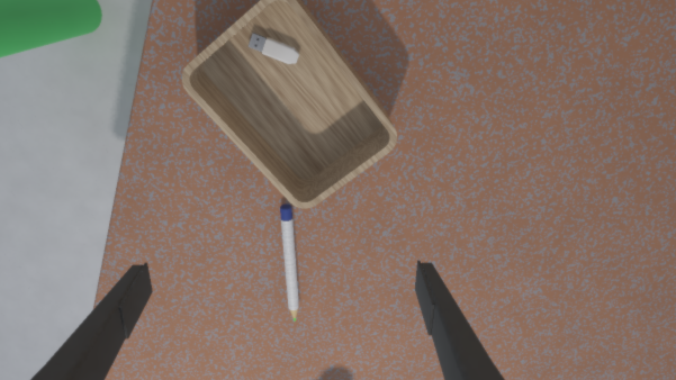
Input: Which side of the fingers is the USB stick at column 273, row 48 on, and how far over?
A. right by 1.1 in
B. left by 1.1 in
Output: B
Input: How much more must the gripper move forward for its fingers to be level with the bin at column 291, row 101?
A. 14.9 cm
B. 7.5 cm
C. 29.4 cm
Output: C
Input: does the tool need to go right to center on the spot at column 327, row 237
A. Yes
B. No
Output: A
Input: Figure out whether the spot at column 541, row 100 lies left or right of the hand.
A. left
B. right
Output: B
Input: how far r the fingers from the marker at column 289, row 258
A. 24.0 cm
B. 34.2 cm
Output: B
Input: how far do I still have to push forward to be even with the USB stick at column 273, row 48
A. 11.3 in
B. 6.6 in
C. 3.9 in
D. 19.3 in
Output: A
